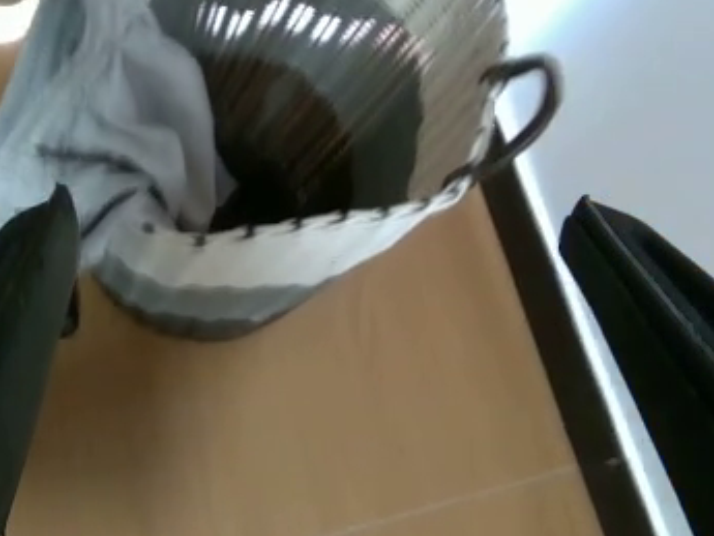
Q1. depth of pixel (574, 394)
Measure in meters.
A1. Around 1.105 m.

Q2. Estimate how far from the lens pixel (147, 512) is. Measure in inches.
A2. Around 29.9 in.

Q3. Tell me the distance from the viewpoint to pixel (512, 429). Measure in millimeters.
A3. Around 1031 mm.

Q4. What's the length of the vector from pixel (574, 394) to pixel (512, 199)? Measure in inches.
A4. Around 12.7 in.

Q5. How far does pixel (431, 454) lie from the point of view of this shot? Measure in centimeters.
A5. Around 95.6 cm.

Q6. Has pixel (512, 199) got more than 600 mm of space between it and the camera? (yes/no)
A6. Yes.

